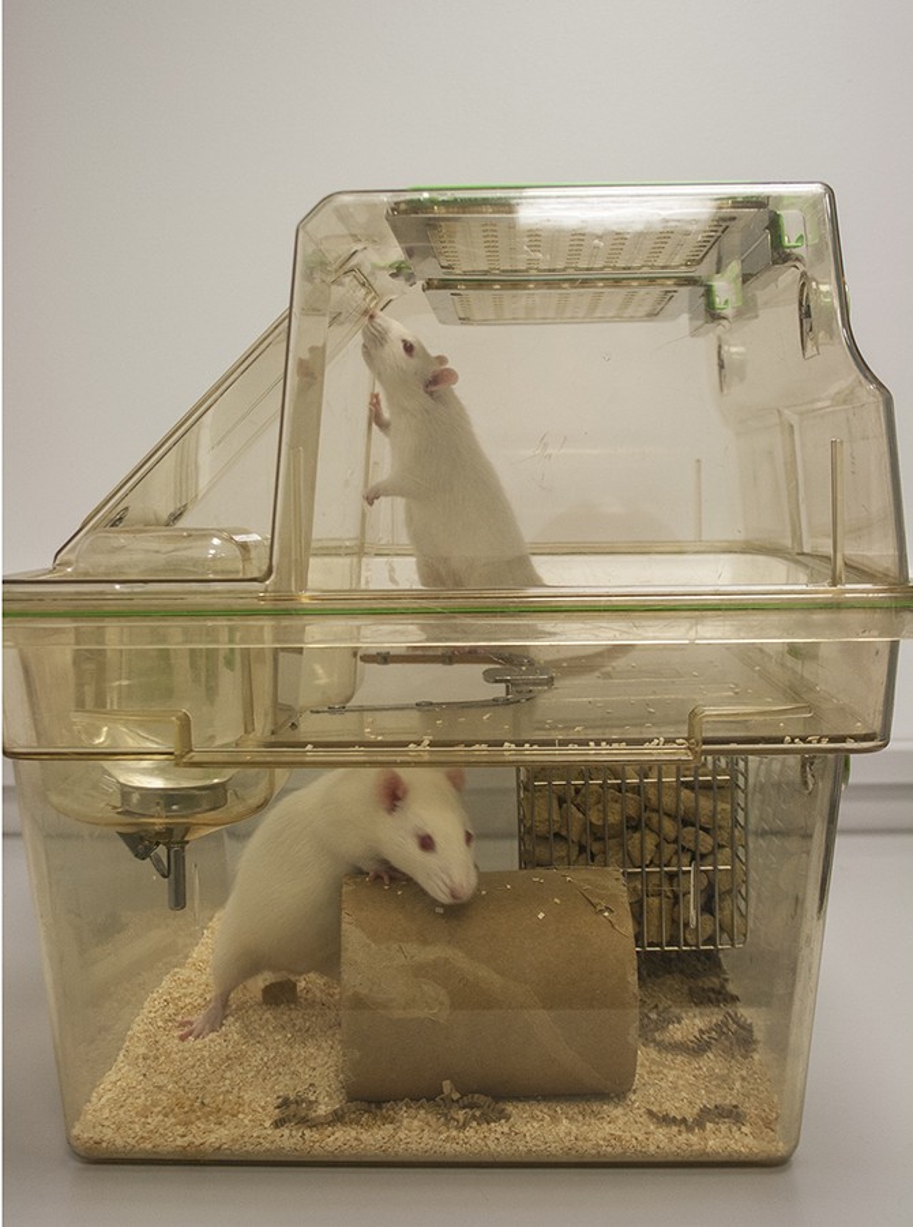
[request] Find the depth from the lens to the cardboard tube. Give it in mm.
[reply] 721 mm.
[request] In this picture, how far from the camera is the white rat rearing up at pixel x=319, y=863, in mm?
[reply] 753 mm.
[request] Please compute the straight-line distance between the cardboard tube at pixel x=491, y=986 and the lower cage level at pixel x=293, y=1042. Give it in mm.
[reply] 92 mm.
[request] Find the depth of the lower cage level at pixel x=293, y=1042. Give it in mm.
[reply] 745 mm.
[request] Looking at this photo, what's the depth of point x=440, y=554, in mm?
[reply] 773 mm.
